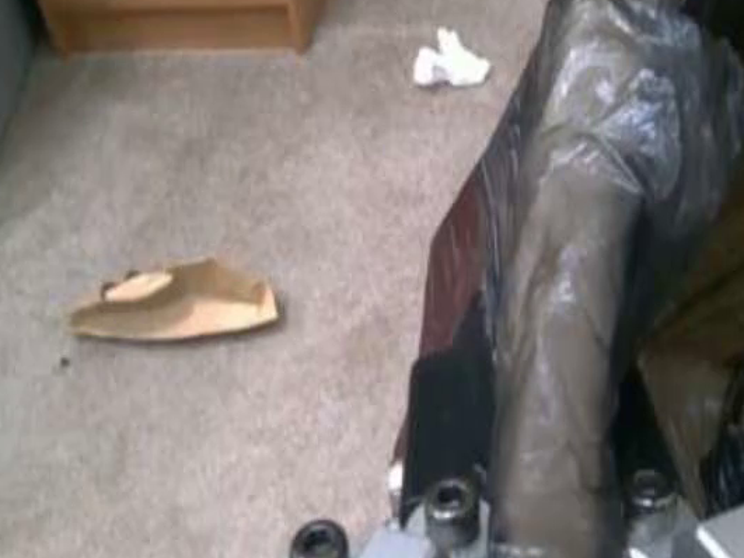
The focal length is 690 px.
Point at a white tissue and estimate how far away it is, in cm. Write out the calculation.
Position in the image: (454, 63)
Edge pixels: (416, 57), (482, 57)
Apparent span = 482 - 416 = 66 px
Real span ≈ 9.5 cm
Depth = focal length × real span / apparent span = 690 × 9.5 / 66 = 99.3 cm
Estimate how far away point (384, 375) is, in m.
0.708
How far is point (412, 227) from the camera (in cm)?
82.3
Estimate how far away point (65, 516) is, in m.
0.648
